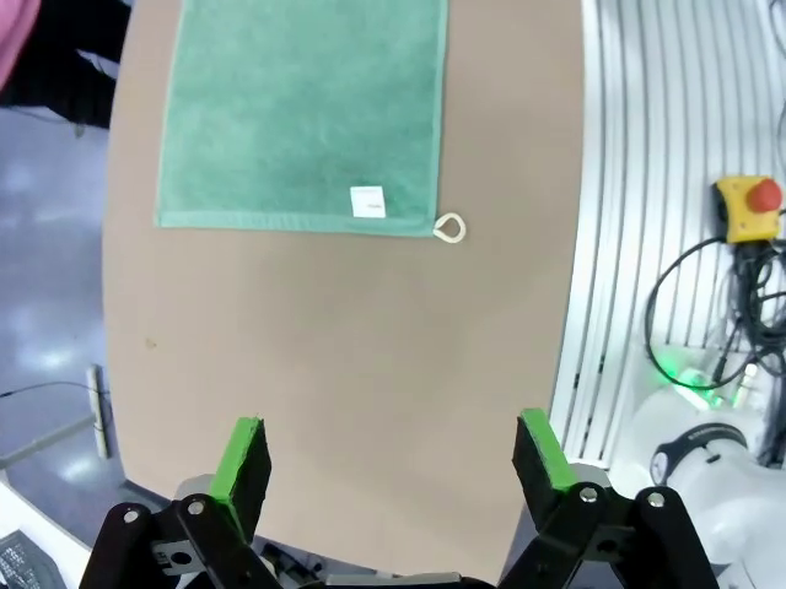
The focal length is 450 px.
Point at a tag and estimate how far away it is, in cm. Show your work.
Pixel: (369, 203)
Edges: (351, 202), (383, 202)
Size in the image = 383 - 351 = 32 px
Actual size ≈ 3.3 cm
Depth = focal length × actual size / size in the image = 450 × 3.3 / 32 = 46.4 cm
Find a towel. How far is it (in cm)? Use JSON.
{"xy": [306, 104], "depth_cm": 43.4}
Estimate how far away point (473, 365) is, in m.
0.440
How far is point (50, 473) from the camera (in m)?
2.087
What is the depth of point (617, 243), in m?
0.510
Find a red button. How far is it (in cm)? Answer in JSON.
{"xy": [768, 194], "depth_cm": 36.2}
